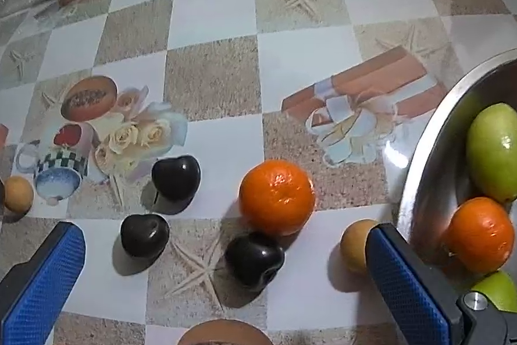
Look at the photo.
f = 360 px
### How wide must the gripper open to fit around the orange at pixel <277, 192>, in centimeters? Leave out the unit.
3.6

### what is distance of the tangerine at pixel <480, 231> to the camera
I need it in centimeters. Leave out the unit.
12.1

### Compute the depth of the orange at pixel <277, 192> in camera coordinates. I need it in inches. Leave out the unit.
6.2

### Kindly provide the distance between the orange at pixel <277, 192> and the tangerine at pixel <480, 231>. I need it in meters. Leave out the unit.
0.097

